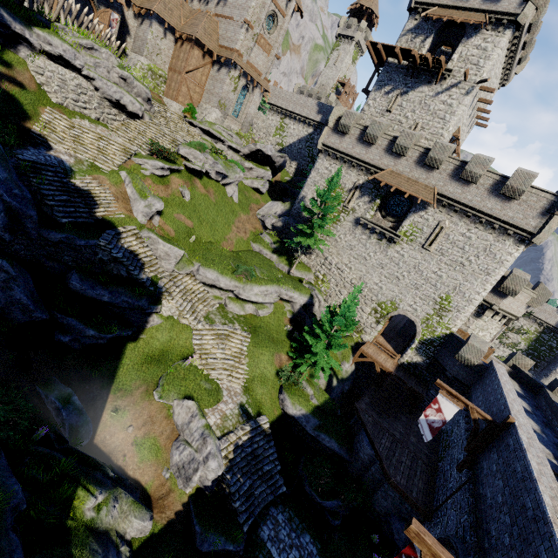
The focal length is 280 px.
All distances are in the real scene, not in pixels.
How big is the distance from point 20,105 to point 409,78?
3357cm

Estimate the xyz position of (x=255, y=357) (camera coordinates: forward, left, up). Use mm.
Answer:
(20062, 1661, -5611)

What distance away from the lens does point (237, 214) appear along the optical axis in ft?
97.5

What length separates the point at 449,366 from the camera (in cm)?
2277

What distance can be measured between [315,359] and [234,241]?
1373cm

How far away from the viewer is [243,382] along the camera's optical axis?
19.0 m

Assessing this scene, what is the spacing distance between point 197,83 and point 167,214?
20.0 meters

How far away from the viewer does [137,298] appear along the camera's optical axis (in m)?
16.5

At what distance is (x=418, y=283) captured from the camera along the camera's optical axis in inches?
971

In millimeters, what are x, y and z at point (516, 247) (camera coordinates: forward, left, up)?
(21000, -17883, 2395)

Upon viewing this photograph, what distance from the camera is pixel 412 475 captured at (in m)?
17.1

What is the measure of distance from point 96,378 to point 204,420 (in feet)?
21.3

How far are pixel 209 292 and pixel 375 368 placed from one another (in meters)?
16.8

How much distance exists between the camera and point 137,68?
2925cm

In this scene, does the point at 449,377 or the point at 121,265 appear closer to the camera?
the point at 121,265

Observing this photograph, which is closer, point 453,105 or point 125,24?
point 453,105

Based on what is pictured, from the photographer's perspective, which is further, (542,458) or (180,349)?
(180,349)

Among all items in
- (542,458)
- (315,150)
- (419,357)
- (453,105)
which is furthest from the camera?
(315,150)

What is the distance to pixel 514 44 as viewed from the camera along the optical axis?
26609 millimetres

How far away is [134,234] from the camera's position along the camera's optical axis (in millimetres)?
18875

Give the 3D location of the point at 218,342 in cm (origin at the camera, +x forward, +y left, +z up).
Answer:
(1941, 421, -440)

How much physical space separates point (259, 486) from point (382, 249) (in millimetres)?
20828

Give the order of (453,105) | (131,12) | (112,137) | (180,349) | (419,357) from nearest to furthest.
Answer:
(180,349)
(112,137)
(419,357)
(453,105)
(131,12)
